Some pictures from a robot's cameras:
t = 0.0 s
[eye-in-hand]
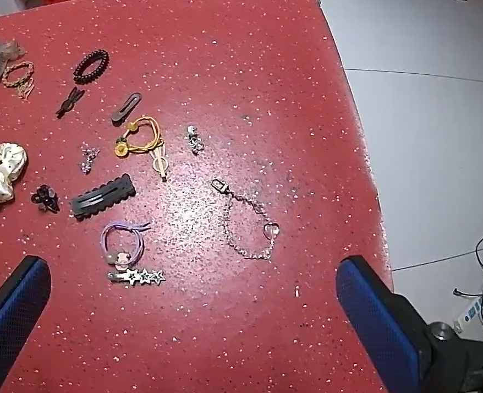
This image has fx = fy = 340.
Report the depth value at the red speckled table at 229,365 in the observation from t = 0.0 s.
Around 34.0 centimeters
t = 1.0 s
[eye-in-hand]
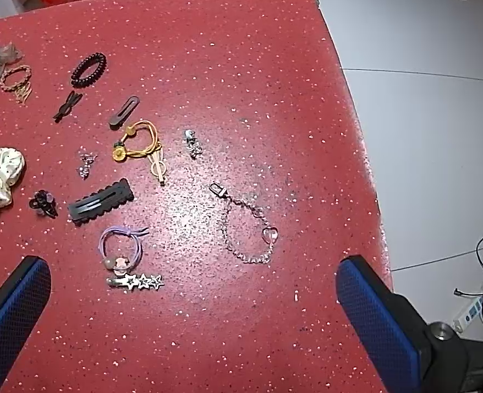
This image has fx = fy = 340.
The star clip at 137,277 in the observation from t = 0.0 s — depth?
Around 35.6 centimeters
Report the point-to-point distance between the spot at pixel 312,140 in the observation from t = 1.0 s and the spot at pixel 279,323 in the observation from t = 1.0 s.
Around 23.3 centimeters
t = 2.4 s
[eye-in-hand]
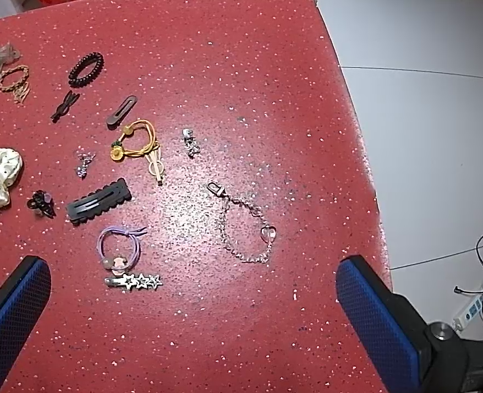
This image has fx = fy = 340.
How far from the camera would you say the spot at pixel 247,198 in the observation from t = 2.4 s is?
Around 40.2 centimeters
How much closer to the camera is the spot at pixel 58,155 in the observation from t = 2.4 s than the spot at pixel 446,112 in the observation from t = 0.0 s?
81.9 centimeters
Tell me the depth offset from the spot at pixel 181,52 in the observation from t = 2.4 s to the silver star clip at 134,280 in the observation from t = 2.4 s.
Around -11.3 centimeters
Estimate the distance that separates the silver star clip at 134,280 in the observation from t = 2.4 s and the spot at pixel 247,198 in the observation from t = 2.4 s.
Around 16.1 centimeters
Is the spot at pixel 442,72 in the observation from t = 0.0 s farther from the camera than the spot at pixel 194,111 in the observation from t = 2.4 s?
Yes
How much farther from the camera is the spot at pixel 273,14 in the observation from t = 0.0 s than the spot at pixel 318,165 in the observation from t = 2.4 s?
9.2 centimeters
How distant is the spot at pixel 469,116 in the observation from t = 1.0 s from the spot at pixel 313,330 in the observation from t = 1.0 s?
Around 135.8 centimeters
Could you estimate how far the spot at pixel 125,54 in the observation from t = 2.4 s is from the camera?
Around 45.9 centimeters
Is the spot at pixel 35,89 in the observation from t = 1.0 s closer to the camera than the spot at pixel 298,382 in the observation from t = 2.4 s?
No
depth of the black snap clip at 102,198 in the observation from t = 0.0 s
Around 38.2 centimeters
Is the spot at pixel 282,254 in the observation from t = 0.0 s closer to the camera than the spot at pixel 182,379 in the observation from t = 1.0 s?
No
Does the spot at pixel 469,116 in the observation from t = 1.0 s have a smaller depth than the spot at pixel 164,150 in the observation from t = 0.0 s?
No
